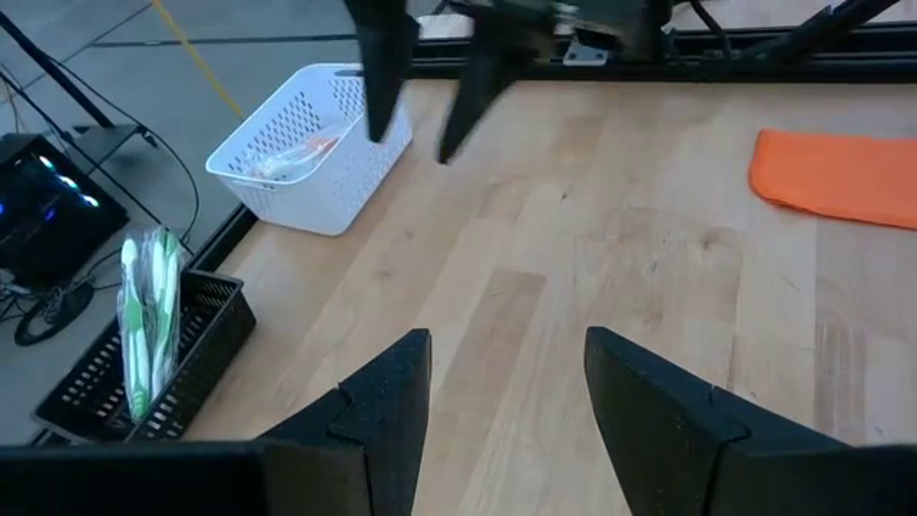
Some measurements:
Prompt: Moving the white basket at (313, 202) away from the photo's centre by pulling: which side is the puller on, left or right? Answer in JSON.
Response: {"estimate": "left"}

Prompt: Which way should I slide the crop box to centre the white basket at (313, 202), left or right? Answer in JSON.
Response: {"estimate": "left"}

